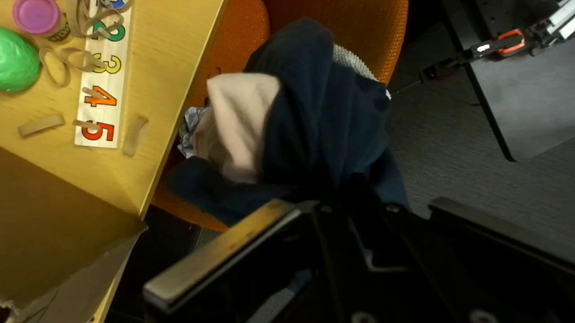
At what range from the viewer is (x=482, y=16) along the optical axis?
0.498 metres

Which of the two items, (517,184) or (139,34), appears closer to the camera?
(139,34)

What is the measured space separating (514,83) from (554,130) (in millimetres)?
99

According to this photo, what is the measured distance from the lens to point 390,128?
4.329 feet

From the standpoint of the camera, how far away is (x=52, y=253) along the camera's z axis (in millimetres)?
269

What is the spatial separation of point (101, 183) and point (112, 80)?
141 mm

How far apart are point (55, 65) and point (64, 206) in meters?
0.206

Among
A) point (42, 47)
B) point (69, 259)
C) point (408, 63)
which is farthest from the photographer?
point (408, 63)

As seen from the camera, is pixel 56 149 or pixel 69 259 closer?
pixel 69 259

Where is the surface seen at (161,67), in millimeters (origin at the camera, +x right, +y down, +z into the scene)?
(-176, -132, 461)

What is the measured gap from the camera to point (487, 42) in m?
0.473

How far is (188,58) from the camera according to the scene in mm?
464

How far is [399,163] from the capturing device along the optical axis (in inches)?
52.10

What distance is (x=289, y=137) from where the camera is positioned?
0.154 meters

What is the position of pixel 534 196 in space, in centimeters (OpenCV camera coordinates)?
(103.1, 14.3, 137.5)

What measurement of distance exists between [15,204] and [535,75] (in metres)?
0.698

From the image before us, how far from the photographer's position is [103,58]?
0.444 metres

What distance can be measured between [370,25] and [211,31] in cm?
22.7

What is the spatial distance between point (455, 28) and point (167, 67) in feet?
1.416

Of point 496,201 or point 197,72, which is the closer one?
point 197,72

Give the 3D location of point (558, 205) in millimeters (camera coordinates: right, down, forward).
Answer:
(1133, 181, 1381)

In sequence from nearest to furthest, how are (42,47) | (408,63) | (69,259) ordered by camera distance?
1. (69,259)
2. (42,47)
3. (408,63)

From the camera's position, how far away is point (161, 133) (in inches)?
18.01
